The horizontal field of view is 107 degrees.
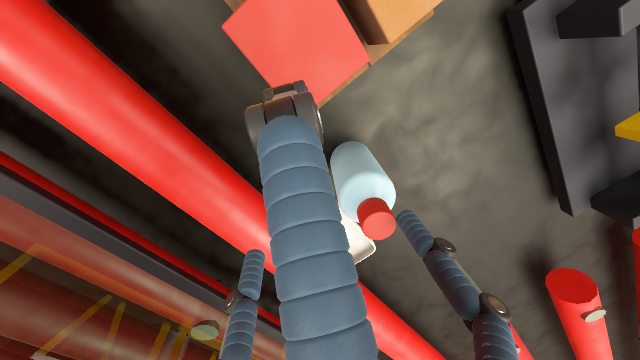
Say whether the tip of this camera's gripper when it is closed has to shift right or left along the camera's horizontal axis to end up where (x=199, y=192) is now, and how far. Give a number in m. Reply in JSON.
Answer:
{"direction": "left", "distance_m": 0.114}

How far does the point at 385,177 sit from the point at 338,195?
0.047m

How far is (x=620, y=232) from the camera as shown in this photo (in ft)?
1.528

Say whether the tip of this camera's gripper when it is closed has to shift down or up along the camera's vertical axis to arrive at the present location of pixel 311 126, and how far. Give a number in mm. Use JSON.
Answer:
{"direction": "up", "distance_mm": 28}

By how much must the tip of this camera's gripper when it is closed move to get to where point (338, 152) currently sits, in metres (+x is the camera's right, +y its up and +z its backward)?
(0.023, 0.049, -0.119)

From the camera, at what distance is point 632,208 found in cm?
32.0

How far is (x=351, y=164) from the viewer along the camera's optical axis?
243 mm

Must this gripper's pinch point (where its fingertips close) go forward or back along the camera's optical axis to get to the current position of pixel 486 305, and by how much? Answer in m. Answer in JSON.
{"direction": "back", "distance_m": 0.060}

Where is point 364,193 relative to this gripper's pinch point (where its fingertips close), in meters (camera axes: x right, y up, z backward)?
(0.039, 0.003, -0.035)

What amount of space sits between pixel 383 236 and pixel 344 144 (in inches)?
5.72

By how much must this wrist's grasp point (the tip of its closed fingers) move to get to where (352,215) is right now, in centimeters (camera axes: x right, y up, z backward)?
(3.1, -1.9, -4.9)

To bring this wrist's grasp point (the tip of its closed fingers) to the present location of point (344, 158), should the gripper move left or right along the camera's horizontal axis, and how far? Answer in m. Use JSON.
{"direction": "right", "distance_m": 0.028}

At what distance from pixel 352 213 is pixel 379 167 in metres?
0.056

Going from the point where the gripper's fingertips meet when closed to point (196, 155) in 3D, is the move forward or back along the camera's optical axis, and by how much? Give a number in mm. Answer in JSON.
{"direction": "forward", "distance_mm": 51}

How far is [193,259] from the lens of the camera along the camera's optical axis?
38.2 cm

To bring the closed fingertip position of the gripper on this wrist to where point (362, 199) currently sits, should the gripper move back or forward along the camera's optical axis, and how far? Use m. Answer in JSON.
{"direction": "forward", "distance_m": 0.034}

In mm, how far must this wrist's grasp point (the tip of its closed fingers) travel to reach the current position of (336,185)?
74

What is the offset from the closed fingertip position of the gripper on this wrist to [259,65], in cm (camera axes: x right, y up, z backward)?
(-4.5, 10.1, -0.5)

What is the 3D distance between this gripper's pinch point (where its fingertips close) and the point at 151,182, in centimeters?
16.0

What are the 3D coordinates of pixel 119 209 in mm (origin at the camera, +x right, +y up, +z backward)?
(-274, -40, -326)
